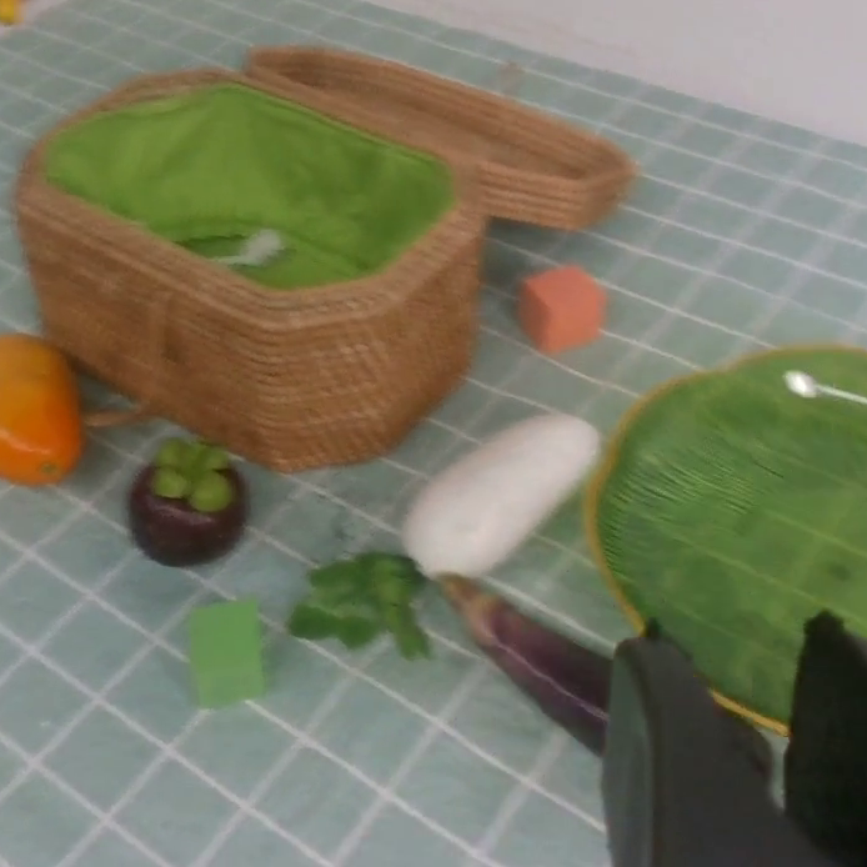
object width the green cube at (226,629) ... 3.3 centimetres.
the mangosteen at (188,491) breadth ... 6.0 centimetres.
depth reading for the basket at (554,173) ... 73.8 centimetres.
the green cube at (226,629) max extent ... 4.6 centimetres.
